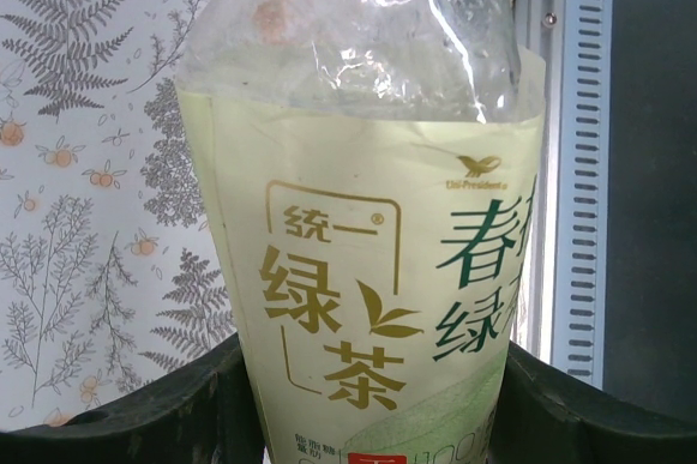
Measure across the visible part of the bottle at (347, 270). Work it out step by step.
Actual size ~ 5.1 cm
Opposite edges: (223, 270), (521, 270)
Apparent size = 521 - 223 = 298 px
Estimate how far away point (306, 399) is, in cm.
8.8
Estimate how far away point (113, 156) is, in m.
0.356
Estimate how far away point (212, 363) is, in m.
0.106
